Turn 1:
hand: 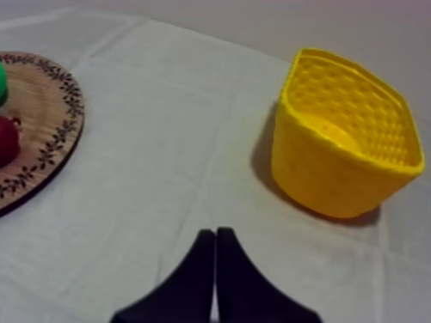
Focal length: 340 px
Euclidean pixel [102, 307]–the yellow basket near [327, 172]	9 in
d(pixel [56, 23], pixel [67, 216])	16 in
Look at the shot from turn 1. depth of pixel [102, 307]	9 in
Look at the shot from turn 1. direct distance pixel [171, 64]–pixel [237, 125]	6 in
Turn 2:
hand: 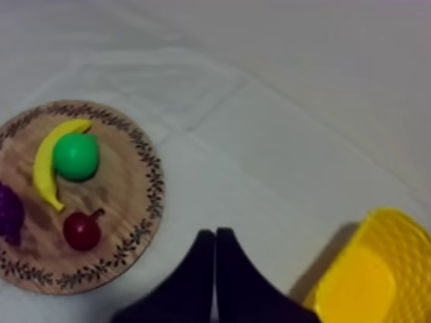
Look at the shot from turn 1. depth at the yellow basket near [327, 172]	12 in
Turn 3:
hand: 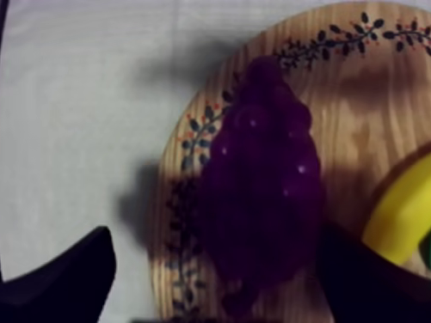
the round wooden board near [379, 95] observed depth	7 in
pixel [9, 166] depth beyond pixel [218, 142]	2 in
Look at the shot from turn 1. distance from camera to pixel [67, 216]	11 in
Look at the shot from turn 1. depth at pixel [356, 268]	13 in
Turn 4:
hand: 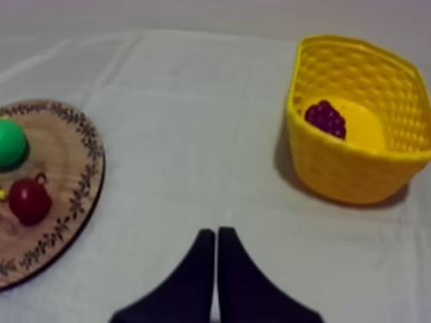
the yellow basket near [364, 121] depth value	17 in
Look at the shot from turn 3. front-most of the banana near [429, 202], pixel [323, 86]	the banana near [429, 202]
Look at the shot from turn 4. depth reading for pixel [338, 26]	22 in
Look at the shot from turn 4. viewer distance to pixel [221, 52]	22 in
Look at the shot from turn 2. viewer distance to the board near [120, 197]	17 in
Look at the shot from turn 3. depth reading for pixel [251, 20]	8 in
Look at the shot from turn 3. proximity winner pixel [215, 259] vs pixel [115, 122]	pixel [215, 259]
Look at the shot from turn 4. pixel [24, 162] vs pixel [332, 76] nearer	pixel [24, 162]
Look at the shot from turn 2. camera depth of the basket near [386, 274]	18 in
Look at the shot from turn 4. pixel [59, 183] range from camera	14 in
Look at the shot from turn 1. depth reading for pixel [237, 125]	17 in
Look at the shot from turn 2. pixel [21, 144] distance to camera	18 in
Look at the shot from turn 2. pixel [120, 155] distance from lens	18 in
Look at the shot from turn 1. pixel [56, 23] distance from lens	20 in
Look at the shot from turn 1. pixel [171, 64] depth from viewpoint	20 in
